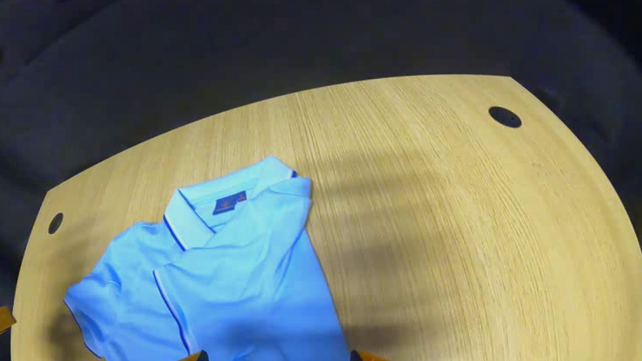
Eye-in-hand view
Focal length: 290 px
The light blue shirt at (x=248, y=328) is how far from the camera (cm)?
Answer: 20.6 centimetres from the camera.
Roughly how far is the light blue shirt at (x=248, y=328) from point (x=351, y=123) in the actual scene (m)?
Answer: approx 0.321 metres
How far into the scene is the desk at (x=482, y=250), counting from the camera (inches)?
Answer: Depth: 9.4 inches.
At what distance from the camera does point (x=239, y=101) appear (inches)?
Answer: Approximately 18.1 inches.
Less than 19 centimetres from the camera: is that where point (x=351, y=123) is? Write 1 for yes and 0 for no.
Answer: 0
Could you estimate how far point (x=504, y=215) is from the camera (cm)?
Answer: Point (x=504, y=215) sits about 26.2 centimetres away.
